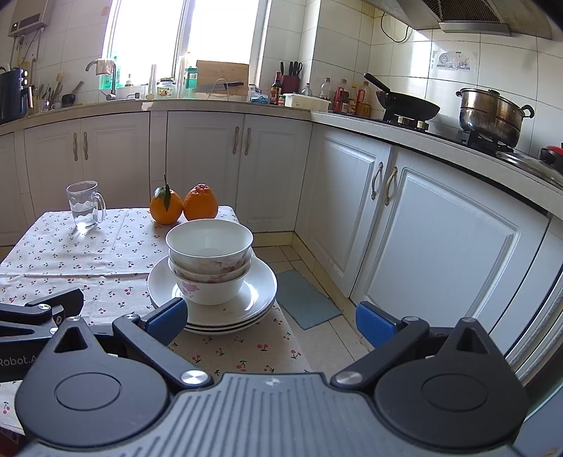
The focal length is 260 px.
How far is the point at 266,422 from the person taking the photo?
0.133 feet

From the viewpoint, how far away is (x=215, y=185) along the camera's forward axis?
1.328m

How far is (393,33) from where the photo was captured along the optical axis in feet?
3.744

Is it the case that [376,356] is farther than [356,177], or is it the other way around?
[356,177]

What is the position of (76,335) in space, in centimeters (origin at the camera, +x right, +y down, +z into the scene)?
(-6.4, 3.1, 6.4)

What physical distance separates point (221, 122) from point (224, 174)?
0.887 ft

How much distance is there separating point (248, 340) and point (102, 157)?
1.210 metres

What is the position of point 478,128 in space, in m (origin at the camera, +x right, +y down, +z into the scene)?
(0.694, -0.383, 0.623)

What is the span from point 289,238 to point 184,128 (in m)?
0.904

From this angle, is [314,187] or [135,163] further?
[314,187]

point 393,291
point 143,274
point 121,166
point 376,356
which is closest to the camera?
point 376,356

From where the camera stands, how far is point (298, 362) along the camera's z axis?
302mm

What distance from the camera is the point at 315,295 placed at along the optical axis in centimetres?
127.2

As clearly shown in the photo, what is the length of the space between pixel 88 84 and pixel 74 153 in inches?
24.80

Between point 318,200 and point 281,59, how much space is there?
1068 millimetres

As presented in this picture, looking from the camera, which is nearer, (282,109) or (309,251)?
(282,109)

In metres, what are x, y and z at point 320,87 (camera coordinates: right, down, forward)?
(0.294, -0.959, 1.412)

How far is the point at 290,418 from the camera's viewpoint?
4.1cm

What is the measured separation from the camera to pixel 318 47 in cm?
129.4

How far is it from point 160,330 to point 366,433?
0.092m

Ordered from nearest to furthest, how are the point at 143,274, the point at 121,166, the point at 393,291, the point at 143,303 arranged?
1. the point at 143,303
2. the point at 143,274
3. the point at 393,291
4. the point at 121,166

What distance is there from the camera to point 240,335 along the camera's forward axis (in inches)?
12.94

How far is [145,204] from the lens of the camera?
1243 millimetres
